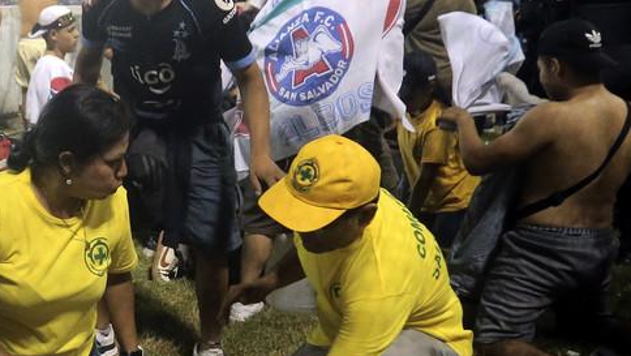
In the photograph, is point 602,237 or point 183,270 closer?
point 602,237

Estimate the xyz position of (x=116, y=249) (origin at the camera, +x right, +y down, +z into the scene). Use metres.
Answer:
(-0.78, 0.28, 2.83)

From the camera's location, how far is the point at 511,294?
4.13 metres

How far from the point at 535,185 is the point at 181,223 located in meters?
1.79

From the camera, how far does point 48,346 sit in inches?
103

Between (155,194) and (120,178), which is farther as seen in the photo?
(155,194)

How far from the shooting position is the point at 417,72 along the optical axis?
519 cm

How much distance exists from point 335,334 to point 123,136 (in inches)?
46.6

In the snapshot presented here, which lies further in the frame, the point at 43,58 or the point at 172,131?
the point at 43,58

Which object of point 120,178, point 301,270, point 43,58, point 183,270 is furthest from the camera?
point 43,58

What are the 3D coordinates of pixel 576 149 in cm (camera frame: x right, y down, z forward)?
(118, -12, 394)

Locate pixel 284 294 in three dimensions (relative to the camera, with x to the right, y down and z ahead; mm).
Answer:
(-204, 742, 4759)

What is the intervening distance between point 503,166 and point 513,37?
251cm

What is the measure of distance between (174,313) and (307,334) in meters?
0.85

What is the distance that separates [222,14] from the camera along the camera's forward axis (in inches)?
140

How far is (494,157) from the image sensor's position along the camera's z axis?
4089 millimetres

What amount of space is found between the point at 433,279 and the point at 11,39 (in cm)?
865

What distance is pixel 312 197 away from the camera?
8.45ft

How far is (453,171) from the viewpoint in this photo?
17.5 ft

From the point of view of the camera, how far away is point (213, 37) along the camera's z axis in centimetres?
357

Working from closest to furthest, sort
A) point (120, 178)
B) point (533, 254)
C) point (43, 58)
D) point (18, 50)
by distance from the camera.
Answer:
point (120, 178) → point (533, 254) → point (43, 58) → point (18, 50)

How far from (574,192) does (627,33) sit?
166 cm

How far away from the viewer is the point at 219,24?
3563 mm
